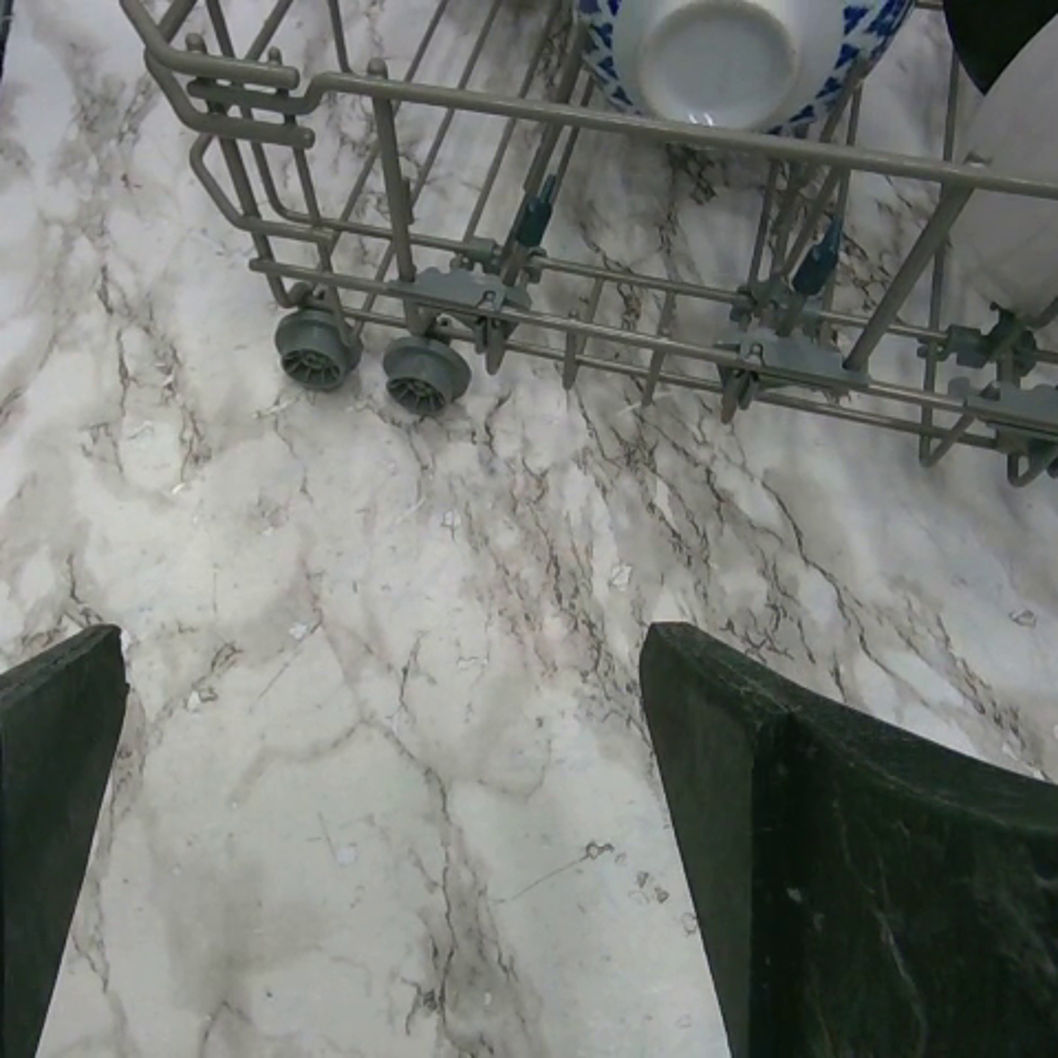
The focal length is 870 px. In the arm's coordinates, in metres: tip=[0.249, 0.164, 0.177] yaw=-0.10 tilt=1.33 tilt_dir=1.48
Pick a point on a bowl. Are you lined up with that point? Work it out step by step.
Bowl: at (730, 65)
Spot straight below the gripper: (425, 796)
Error right in the image ≈ 0.102 m
Error up in the image ≈ 0.195 m
Image right, in the arm's axes = (cos(yaw), sin(yaw)) = (cos(-0.10), sin(-0.10)) = (0.995, -0.100)
Image up, in the arm's axes = (-sin(yaw), cos(yaw)) = (0.100, 0.995)
Move = error right * image right + error up * image up = 0.102 * (0.995, -0.100) + 0.195 * (0.100, 0.995) = (0.121, 0.184) m
Target = tip + move = (0.249, 0.164) + (0.121, 0.184) = (0.370, 0.348) m
Distance to move = sqrt(0.121^2 + 0.184^2) = 0.220 m
Lined up (within 0.02 m)? 0.220 >= 0.02, so no
